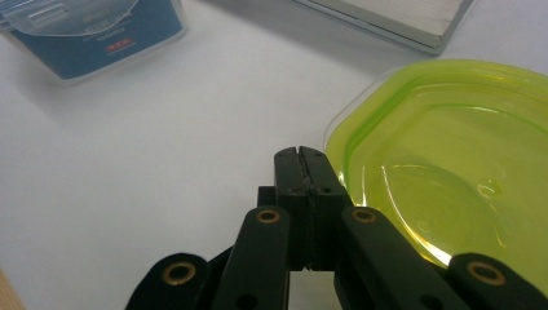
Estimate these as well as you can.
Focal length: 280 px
the green lid at (x=451, y=168) to point (x=447, y=114) straight line - 0.038 metres
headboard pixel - headboard not visible
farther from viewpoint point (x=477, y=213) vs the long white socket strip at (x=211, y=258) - long white socket strip not visible
depth reading for the container at (x=89, y=32) - 0.187 metres
point (x=164, y=204) → point (x=507, y=56) length - 0.245 metres
